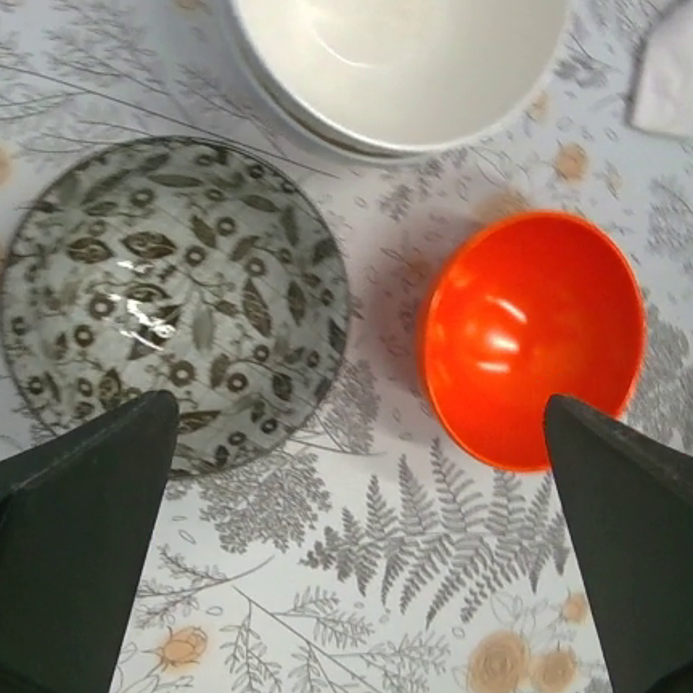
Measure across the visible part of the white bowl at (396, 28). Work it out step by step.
Physical size ≈ 10.7 cm
Edges: (241, 50), (558, 50)
Size in the image = 558 − 241 = 317 px
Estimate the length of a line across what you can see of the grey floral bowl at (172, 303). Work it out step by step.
Physical size ≈ 11.6 cm
Edges: (12, 242), (343, 361)
Size in the image = √((343 − 12)² + (361 − 242)²) = 352 px
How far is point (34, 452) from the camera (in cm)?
10.3
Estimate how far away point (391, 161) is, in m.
0.225
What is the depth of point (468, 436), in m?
0.268
